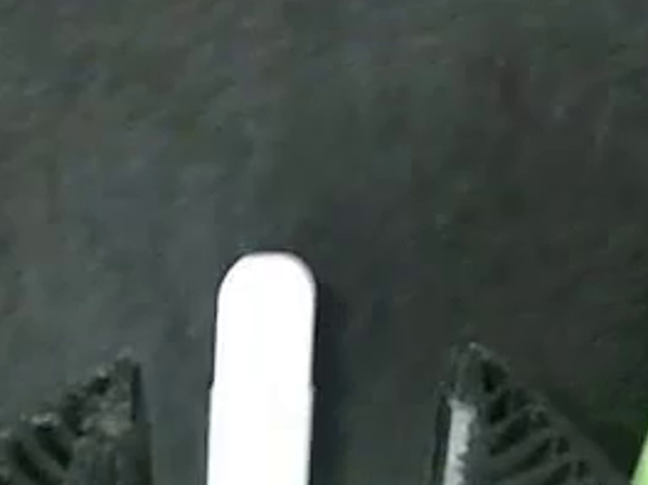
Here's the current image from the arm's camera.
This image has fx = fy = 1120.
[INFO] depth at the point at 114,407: 12.0 cm
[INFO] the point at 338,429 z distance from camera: 14.6 cm
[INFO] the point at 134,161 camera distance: 14.0 cm
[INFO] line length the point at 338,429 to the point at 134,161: 4.4 cm
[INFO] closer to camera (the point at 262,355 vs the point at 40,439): The point at 40,439
